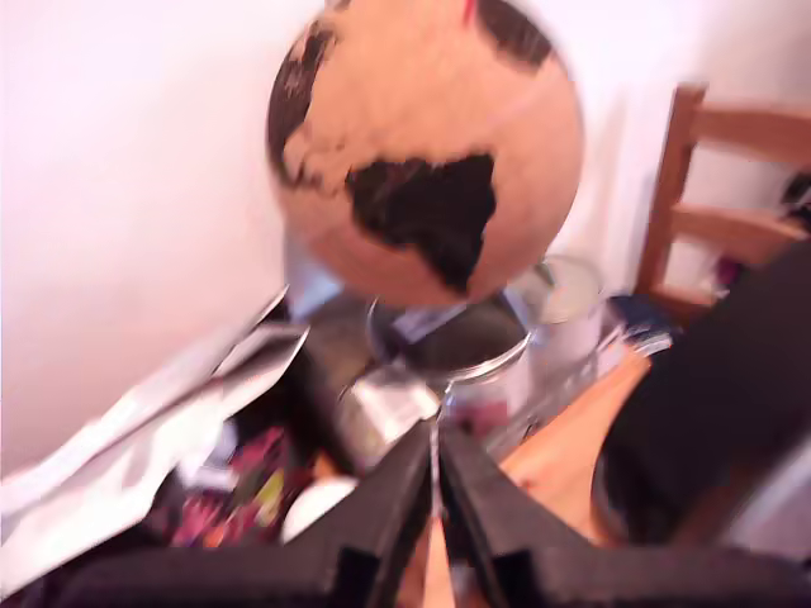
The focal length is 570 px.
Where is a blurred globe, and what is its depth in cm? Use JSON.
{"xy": [426, 147], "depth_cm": 34.6}
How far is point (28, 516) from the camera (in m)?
0.344
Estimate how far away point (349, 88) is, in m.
0.345
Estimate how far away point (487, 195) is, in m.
0.363
